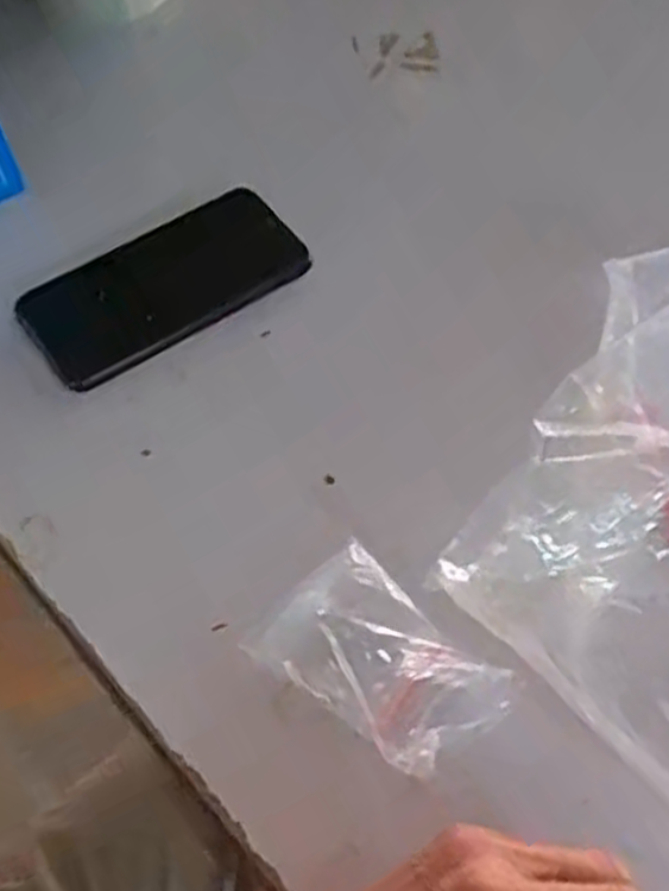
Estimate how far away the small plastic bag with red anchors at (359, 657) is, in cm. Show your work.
Endpoints: (306, 577), (486, 729)
Actual size ≈ 10.4 cm
Size in pixels = √((486 - 306)² + (729 - 577)²) = 236 px
Focal length ≈ 940 px
Depth = focal length · actual size / size in pixels = 940 · 10.4 / 236 = 41.4 cm
